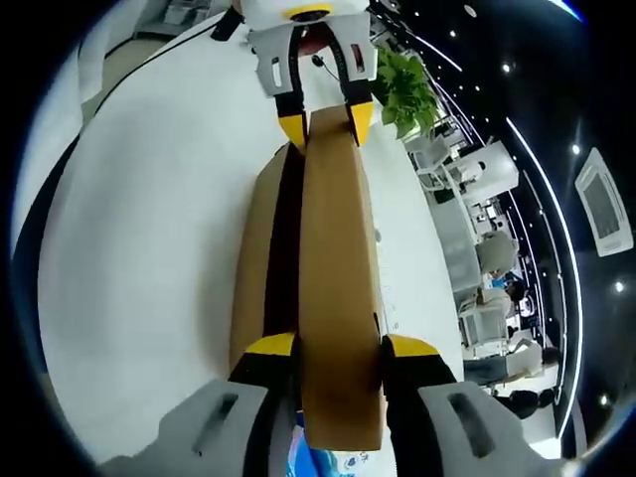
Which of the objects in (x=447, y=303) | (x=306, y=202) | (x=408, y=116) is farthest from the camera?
(x=447, y=303)

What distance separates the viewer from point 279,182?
202 millimetres

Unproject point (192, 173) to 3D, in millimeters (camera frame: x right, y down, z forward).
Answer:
(-185, -93, 224)

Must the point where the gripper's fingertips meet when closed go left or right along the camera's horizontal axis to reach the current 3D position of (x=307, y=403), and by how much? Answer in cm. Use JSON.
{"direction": "left", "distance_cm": 2.3}

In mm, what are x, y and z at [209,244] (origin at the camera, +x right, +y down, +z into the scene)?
(-144, 2, 219)

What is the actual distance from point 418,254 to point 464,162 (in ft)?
14.704

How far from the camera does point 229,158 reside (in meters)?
0.273

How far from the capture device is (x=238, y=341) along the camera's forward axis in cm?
17.6

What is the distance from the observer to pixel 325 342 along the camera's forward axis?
0.096 meters

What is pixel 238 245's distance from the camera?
0.247 meters

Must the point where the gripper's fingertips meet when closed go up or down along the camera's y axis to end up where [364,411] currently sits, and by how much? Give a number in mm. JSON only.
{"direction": "down", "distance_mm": 26}

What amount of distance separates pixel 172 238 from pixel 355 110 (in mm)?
231

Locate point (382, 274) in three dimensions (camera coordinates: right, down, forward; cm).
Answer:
(11.4, 7.0, 45.4)

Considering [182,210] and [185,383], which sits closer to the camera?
[185,383]

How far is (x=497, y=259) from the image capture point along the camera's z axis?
1768mm

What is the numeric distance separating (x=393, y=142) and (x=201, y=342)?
3.619 feet

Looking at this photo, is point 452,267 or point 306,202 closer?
point 306,202

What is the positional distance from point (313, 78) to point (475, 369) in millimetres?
2718

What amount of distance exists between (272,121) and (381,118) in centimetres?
41.5

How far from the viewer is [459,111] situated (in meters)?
4.043

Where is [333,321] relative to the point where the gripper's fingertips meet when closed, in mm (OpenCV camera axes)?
(-10, -16, -29)

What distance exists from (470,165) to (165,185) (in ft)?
16.523

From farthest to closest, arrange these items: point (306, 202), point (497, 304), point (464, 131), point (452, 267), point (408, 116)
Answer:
point (464, 131) → point (497, 304) → point (452, 267) → point (408, 116) → point (306, 202)

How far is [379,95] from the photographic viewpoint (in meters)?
0.523

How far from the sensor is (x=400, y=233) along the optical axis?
0.605 m

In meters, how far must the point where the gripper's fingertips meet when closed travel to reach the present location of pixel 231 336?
0.150

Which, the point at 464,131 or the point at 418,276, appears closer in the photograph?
the point at 418,276
